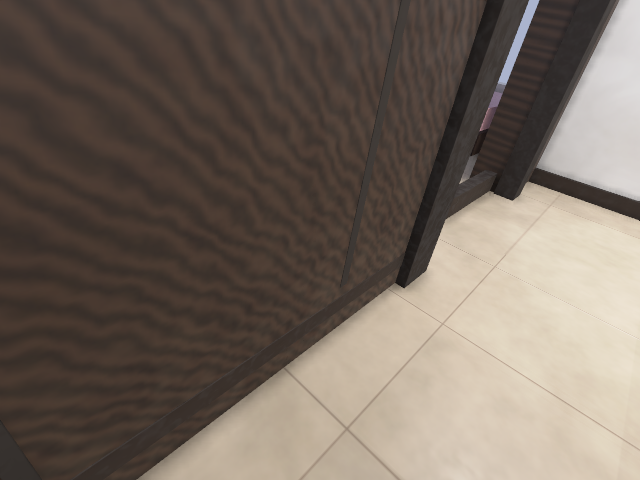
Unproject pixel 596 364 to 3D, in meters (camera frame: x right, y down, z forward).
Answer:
(0.861, 0.388, 1.066)

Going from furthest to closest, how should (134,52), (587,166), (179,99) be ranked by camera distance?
(587,166) → (179,99) → (134,52)

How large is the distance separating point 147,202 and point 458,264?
129.6 centimetres

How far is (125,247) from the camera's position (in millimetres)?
424

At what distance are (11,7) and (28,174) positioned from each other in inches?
5.30

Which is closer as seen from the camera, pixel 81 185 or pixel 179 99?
pixel 81 185

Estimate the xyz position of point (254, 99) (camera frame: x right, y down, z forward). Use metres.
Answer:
(-0.088, -0.189, 0.461)

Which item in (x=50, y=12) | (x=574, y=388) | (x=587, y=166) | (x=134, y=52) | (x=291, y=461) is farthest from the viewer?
(x=587, y=166)

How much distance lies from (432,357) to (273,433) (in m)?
0.503

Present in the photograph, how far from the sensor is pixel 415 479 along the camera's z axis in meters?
0.727

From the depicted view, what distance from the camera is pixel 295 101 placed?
1.692 feet

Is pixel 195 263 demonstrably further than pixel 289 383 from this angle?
No

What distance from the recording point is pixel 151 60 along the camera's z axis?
0.350 meters

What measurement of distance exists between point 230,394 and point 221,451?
11.0 centimetres

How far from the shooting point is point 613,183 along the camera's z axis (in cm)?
214.5

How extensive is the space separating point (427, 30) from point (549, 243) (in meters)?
1.438

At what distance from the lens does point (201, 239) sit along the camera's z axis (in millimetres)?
506

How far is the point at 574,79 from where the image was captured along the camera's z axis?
1.769 m

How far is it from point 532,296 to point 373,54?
115.4cm

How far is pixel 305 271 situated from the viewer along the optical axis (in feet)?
2.509

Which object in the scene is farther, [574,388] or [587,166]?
[587,166]

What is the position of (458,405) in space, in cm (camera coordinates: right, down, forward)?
(35.8, 42.8, 88.6)

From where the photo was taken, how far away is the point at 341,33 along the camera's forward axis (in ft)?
1.707
